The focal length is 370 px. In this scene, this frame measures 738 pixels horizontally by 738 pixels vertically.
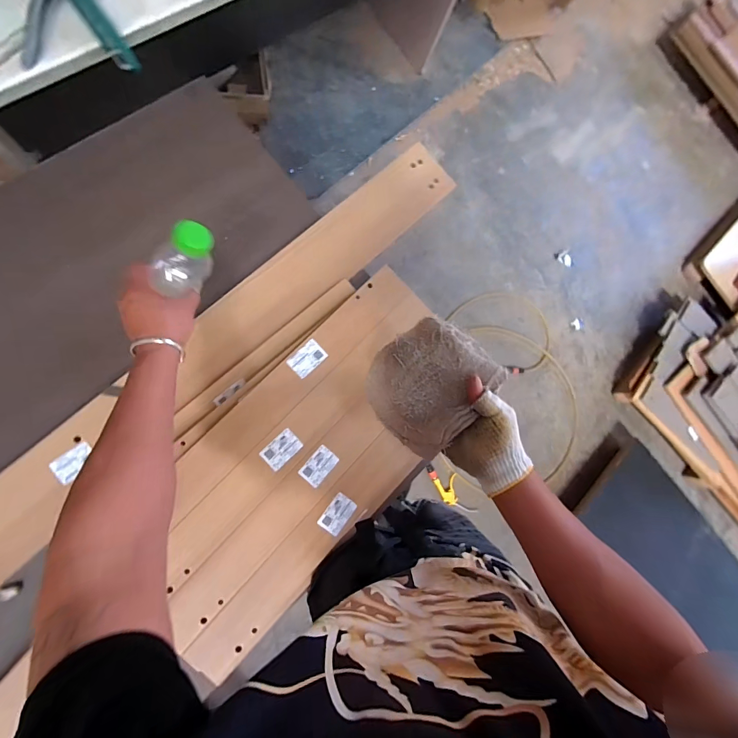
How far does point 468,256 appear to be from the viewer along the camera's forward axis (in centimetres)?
153.1

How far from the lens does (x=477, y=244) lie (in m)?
1.531

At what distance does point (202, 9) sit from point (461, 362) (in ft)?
2.123

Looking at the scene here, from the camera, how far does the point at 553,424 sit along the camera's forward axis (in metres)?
1.469

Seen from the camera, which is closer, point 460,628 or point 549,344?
point 460,628

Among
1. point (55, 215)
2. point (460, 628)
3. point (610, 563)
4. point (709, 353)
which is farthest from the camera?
point (709, 353)

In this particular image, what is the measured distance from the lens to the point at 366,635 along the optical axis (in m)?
0.340

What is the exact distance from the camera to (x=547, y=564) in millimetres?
406

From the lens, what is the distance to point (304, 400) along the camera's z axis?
2.016 feet

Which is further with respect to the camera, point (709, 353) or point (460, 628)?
point (709, 353)

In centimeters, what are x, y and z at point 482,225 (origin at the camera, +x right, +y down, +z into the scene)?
(46.6, -58.9, 152.7)

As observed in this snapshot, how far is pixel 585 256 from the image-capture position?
159.2 cm

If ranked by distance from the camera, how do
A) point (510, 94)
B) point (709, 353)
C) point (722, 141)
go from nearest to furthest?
point (709, 353), point (510, 94), point (722, 141)

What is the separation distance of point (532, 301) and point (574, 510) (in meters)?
0.863

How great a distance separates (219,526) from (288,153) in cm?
124.0

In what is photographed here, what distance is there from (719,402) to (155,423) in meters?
1.798

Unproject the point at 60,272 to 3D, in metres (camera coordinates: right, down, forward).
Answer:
(-0.614, -0.192, 0.738)

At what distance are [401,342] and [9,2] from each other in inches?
27.02

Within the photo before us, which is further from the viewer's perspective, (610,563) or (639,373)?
(639,373)

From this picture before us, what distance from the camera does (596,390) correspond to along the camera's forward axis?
1552 mm

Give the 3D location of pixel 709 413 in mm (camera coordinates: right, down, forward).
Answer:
(1271, 166, 1384)

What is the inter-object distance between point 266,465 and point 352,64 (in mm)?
1530

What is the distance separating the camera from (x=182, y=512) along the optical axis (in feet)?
1.761
